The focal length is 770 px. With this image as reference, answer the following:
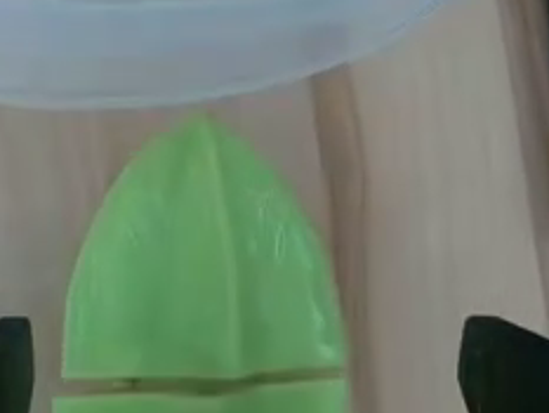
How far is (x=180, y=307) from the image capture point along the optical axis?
12.5cm

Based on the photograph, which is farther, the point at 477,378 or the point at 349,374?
the point at 349,374

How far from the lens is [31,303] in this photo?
5.91 inches

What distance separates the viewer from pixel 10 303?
149mm

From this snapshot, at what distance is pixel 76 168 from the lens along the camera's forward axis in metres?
0.155

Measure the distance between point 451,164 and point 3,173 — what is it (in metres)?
0.097

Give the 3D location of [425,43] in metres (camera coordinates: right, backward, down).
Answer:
(0.033, -0.176, -0.036)

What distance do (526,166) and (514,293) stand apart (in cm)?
2.9

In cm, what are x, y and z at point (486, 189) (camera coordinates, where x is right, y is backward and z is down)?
(4.6, -17.6, -0.3)

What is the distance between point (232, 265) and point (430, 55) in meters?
0.077

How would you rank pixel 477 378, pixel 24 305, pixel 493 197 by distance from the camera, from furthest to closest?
1. pixel 493 197
2. pixel 24 305
3. pixel 477 378

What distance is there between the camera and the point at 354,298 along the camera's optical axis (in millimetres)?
166

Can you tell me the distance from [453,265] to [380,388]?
31mm

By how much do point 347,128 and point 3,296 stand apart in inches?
3.19

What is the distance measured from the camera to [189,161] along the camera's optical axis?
0.430 feet

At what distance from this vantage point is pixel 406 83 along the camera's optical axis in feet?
0.570

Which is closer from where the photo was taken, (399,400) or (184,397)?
(184,397)

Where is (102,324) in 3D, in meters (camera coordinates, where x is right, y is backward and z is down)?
(-0.029, -0.124, 0.020)

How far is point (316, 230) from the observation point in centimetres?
16.5

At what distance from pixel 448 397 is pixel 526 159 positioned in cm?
5.6

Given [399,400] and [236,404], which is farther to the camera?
[399,400]

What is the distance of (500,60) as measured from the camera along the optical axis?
180mm

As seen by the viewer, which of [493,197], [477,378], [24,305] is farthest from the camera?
[493,197]
